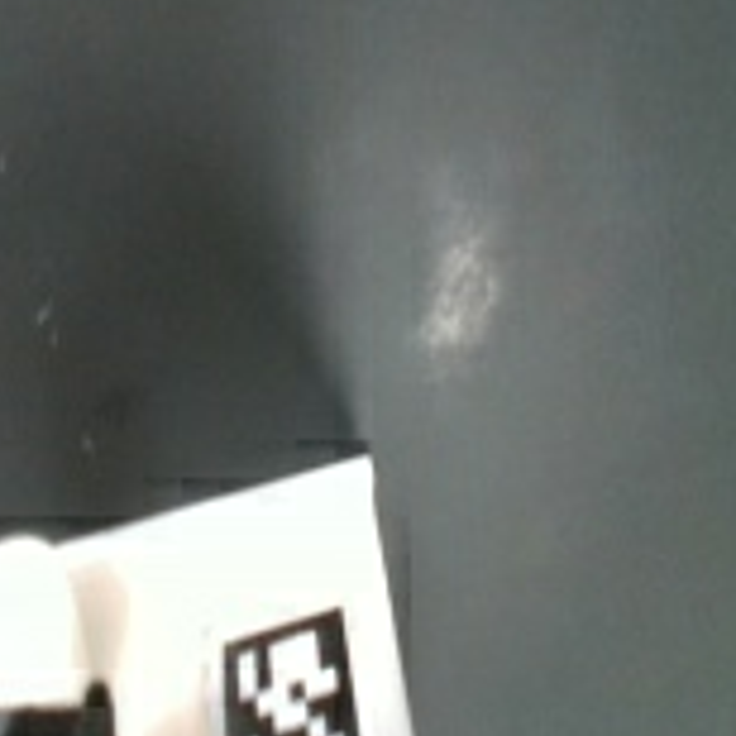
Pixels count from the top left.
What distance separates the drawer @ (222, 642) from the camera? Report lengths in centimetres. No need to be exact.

~13 cm

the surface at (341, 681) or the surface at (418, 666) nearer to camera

the surface at (341, 681)

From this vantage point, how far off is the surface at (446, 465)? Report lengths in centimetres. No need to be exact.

~15 cm

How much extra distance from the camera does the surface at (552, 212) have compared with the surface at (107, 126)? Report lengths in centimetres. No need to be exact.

~2 cm

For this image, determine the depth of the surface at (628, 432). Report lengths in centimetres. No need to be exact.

~16 cm

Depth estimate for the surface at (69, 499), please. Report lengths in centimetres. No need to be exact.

~13 cm

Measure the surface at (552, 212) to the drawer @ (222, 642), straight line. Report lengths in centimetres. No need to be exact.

~7 cm

